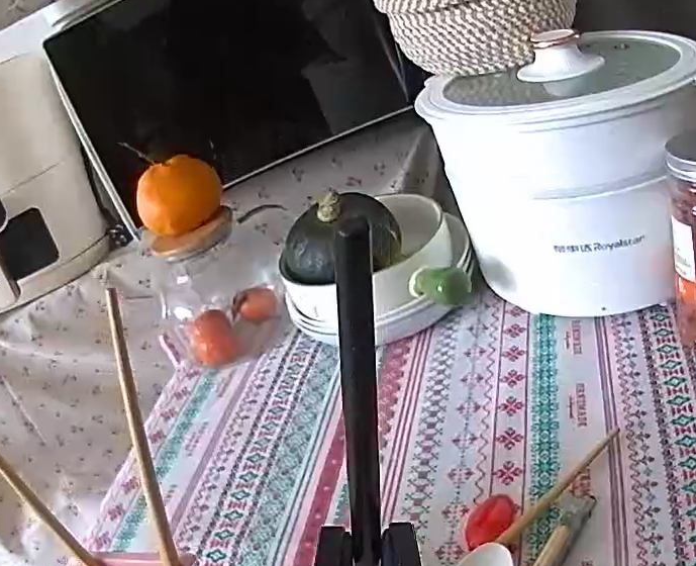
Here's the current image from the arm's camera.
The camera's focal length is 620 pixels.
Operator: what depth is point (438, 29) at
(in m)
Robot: 0.463 metres
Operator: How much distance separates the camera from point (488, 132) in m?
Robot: 0.399 metres
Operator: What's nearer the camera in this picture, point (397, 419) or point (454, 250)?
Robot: Point (397, 419)
